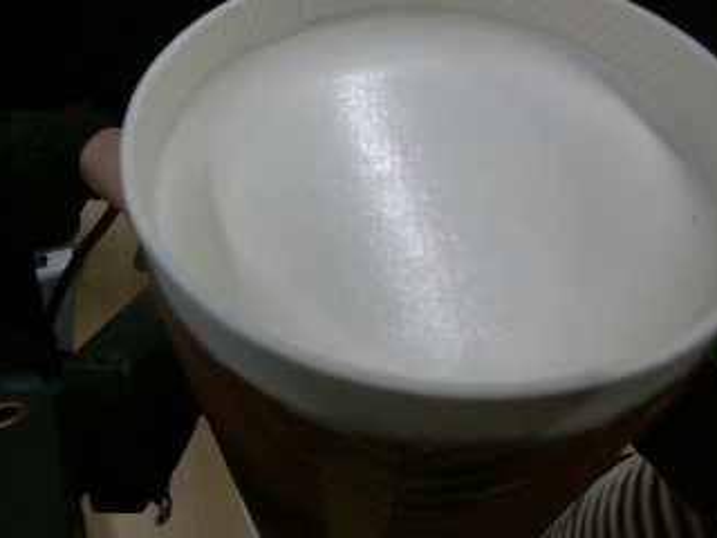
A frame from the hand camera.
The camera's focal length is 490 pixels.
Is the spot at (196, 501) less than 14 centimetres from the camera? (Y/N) N.
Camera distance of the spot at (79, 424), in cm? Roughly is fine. Approximately 7 centimetres.
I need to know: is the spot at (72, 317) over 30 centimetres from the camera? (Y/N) Y.
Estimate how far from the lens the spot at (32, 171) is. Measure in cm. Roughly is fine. Approximately 34 centimetres.
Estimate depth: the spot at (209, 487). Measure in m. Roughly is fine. Approximately 0.36 metres.
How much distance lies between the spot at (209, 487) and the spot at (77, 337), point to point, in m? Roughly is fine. Approximately 0.20 metres.
